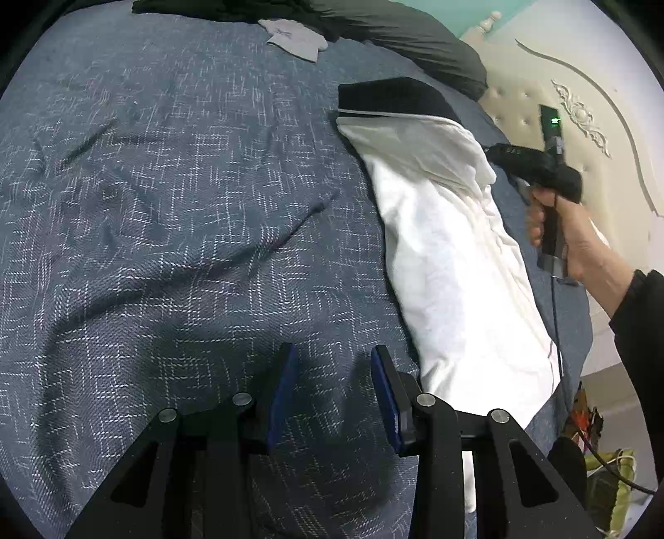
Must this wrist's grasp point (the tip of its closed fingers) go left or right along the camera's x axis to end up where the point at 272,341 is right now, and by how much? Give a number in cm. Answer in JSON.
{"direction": "left", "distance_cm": 3.4}

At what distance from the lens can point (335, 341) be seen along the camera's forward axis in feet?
0.505

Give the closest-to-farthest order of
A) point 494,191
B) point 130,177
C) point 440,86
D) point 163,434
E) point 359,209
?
point 163,434
point 130,177
point 359,209
point 494,191
point 440,86

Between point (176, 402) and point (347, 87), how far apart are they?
0.307 metres

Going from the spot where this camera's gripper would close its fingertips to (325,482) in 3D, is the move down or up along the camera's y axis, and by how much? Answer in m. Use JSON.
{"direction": "down", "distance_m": 0.083}

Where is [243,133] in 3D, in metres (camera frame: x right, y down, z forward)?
(-0.076, -0.124, 0.182)

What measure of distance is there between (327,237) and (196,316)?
105mm

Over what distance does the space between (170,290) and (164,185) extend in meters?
0.073

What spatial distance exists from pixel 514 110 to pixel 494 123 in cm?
13.4

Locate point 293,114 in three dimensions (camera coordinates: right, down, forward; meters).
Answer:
(-0.042, -0.173, 0.225)

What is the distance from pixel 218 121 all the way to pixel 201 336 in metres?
0.177

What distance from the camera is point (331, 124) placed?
9.78 inches

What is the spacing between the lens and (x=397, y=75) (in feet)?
1.734

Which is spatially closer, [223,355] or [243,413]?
[243,413]

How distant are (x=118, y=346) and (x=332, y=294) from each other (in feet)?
0.438

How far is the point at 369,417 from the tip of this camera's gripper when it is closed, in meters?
0.057

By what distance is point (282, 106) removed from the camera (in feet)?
0.729

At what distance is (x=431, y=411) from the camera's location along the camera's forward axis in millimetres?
69

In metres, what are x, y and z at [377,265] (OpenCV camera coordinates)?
(0.034, -0.011, 0.195)

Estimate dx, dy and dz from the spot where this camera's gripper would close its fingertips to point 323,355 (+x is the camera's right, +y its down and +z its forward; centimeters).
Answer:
(-0.6, 1.0, 1.6)

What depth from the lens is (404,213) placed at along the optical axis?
0.644ft

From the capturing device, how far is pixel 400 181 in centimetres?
21.0

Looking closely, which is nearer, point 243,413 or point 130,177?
point 243,413

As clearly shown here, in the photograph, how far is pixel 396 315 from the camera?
18.6cm

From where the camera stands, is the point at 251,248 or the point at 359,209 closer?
the point at 251,248

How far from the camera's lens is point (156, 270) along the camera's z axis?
11.5 cm

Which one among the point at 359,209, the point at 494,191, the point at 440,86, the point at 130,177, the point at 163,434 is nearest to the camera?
the point at 163,434
